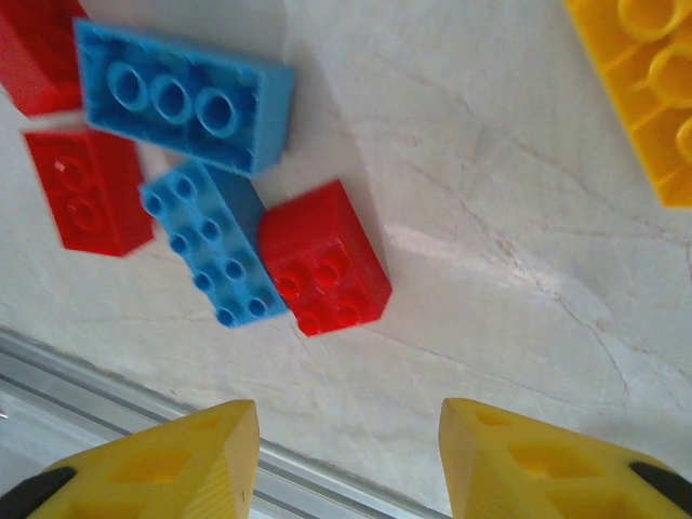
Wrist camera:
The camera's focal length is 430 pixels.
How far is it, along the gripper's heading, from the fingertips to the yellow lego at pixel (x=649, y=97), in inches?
1.5 in in the pointing direction.
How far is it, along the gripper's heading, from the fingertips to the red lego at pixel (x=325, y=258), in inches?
2.2 in in the pointing direction.
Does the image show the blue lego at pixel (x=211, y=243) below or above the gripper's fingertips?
The blue lego at pixel (x=211, y=243) appears above the gripper's fingertips in the image.
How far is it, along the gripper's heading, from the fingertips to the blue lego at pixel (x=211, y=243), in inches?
2.6 in in the pointing direction.
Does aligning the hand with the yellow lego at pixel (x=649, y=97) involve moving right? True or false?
True
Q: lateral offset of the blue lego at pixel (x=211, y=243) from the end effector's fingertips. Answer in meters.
From here, 0.047 m to the left.
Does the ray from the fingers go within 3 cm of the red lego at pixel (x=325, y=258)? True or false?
True
